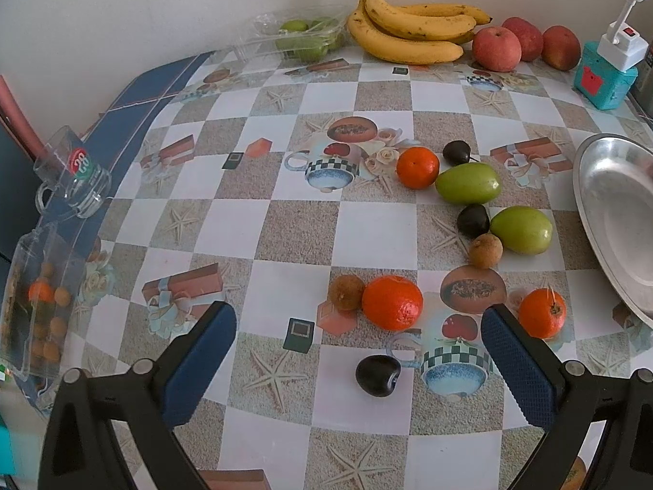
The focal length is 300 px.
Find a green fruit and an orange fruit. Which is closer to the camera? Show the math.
Green fruit: pixel (523, 228), depth ≈ 19.6 cm
Orange fruit: pixel (392, 302), depth ≈ 17.5 cm
Comparison: 17.5 < 19.6
Closer: orange fruit
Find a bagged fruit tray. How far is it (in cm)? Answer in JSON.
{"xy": [301, 35], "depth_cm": 35.6}
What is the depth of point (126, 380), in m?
0.053
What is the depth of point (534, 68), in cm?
36.8
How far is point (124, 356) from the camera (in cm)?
19.2
